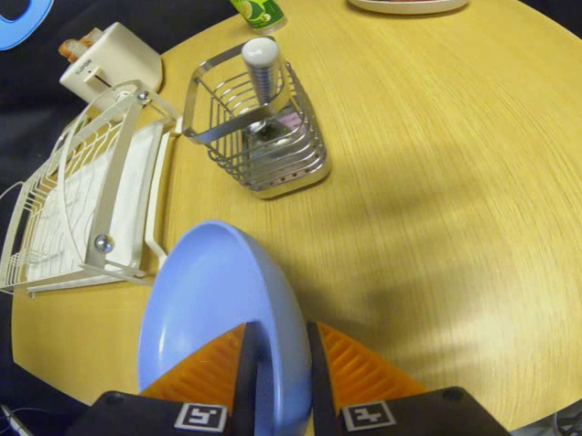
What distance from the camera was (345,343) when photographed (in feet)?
0.39

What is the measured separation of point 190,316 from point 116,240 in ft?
0.51

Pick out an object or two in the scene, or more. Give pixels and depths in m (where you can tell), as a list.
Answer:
- wooden table [469,171]: 0.180 m
- white toaster [108,63]: 0.340 m
- metal wire basket [260,131]
- spoon [261,76]
- light blue plate [208,309]: 0.211 m
- white wire dish rack [80,199]

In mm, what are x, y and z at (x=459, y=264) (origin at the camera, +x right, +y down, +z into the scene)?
(103, 33, 161)

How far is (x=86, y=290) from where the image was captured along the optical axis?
0.32 meters

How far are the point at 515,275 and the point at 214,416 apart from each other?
17.6cm

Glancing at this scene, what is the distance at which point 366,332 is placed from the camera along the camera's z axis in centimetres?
16.9

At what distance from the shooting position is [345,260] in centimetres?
19.5

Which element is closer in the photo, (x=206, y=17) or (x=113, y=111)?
(x=113, y=111)

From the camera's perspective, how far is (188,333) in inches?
8.45

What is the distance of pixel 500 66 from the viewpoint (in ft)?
0.65

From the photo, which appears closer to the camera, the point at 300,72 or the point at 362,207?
the point at 362,207

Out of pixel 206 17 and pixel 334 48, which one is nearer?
pixel 334 48

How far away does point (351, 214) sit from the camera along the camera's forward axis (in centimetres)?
20.6

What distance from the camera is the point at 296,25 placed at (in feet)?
1.18

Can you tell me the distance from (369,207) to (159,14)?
70.6cm

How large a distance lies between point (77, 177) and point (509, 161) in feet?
1.97

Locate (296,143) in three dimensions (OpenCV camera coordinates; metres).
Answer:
(0.004, -0.052, 0.179)
